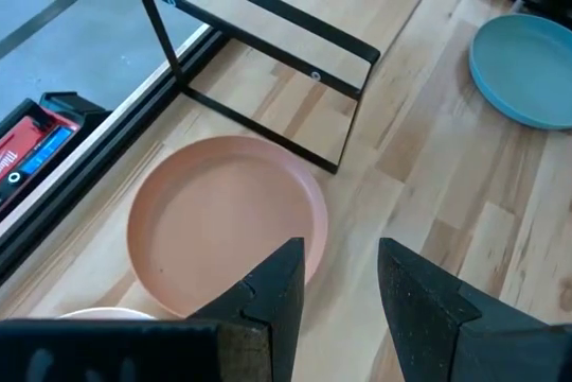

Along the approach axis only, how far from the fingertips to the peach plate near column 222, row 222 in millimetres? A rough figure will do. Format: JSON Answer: {"result_mm": 215}
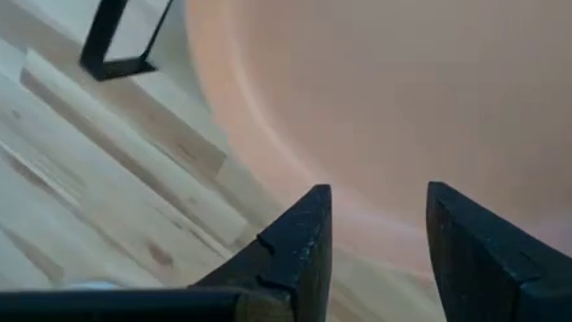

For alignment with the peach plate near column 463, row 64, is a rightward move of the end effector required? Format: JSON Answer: {"result": true}
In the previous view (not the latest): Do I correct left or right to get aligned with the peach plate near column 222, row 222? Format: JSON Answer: {"result": "left"}
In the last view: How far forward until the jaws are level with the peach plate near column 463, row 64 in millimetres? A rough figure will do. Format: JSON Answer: {"result_mm": 62}
